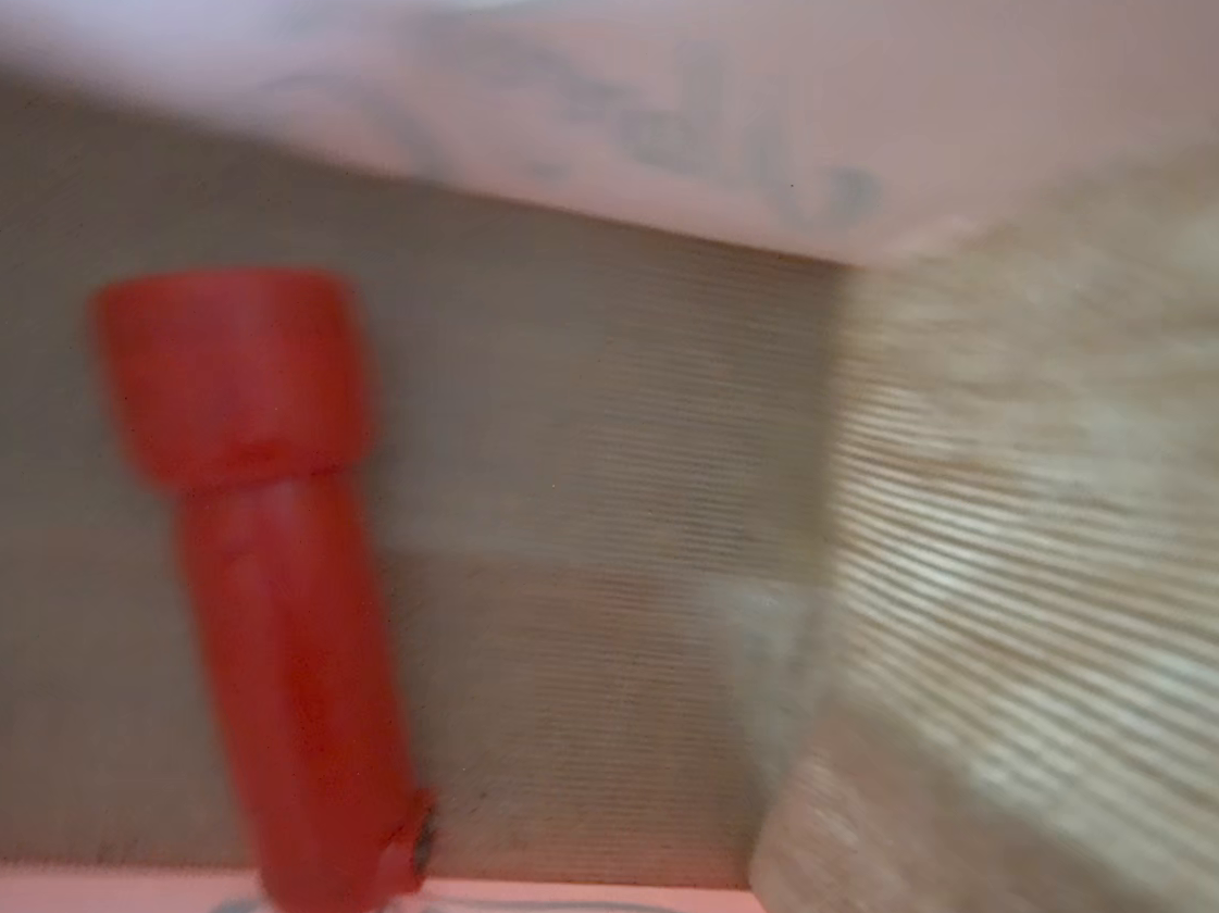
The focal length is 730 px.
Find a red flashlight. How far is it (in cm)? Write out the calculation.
Position in the image: (231, 351)
Edges: (210, 271), (377, 908)
Size in the image = sqrt((377 - 210)^2 + (908 - 271)^2) = 659 px
Actual size: about 12.7 cm
Distance = focal length * actual size / size in the image = 730 * 12.7 / 659 = 14.1 cm
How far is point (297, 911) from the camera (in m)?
0.161
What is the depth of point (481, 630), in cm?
18.0
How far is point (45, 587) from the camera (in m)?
0.163
